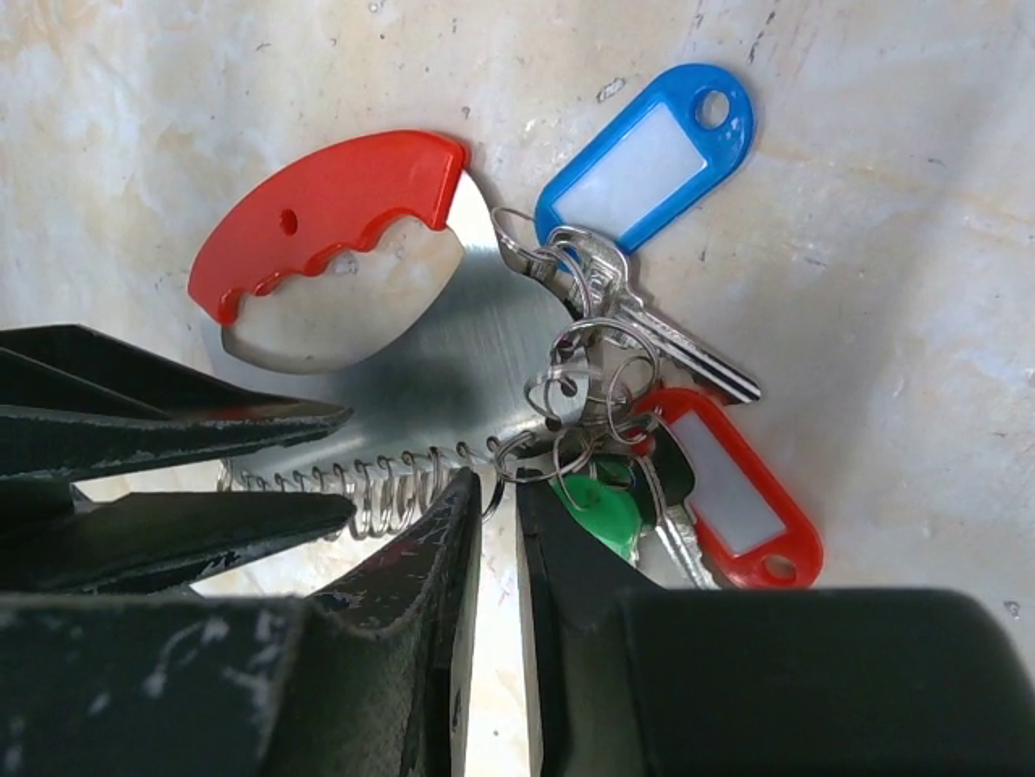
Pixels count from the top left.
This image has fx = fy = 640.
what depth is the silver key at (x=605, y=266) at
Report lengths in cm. approx. 13.1 cm
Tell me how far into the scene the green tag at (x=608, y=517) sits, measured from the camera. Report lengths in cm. approx. 13.5 cm
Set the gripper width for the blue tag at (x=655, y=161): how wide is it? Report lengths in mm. approx. 22 mm
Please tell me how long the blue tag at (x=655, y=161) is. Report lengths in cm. approx. 3.7 cm
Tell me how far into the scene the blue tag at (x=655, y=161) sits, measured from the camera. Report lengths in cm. approx. 12.0 cm
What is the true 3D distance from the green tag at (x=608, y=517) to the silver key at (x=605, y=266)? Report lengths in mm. approx. 53 mm
